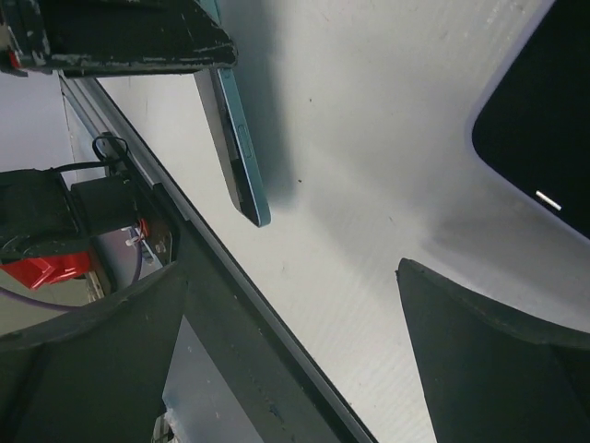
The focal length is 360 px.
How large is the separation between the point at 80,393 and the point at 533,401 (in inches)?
3.58

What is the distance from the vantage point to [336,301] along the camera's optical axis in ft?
0.707

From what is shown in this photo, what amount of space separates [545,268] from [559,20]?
77 millimetres

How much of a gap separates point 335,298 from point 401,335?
46 millimetres

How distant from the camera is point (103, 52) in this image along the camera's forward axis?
0.451 feet

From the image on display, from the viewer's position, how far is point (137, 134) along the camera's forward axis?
0.395m

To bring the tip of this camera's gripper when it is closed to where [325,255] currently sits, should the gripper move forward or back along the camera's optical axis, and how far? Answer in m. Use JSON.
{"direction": "forward", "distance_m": 0.062}

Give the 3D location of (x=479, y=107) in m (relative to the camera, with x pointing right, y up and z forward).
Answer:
(0.060, 0.039, 0.116)

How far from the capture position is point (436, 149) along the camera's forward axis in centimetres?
14.2

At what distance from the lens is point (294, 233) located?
228 mm

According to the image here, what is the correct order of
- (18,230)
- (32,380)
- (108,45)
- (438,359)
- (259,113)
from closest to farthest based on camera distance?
(32,380) → (438,359) → (108,45) → (259,113) → (18,230)

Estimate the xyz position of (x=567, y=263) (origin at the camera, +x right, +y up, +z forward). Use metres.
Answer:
(0.091, -0.012, 0.119)

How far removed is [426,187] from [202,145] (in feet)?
0.630

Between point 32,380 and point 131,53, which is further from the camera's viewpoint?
point 131,53

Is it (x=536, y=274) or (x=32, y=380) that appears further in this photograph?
(x=536, y=274)

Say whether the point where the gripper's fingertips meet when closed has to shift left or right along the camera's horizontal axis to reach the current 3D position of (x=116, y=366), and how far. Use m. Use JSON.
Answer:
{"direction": "left", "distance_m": 0.045}

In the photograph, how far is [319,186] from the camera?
7.82 inches

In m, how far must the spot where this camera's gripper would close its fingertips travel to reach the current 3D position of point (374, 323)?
0.074

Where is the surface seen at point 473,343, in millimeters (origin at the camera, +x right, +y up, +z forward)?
(44, -29, 88)

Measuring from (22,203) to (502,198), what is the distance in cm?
38.6

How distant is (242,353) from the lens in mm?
333

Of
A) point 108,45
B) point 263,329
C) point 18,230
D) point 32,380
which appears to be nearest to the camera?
point 32,380

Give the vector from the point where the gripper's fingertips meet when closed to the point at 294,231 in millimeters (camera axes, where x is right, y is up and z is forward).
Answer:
(0, 15, 78)

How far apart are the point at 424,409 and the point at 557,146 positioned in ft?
0.479

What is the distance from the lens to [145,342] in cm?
10.8

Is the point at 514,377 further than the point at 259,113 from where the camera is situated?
No

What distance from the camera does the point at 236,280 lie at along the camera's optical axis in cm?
31.5
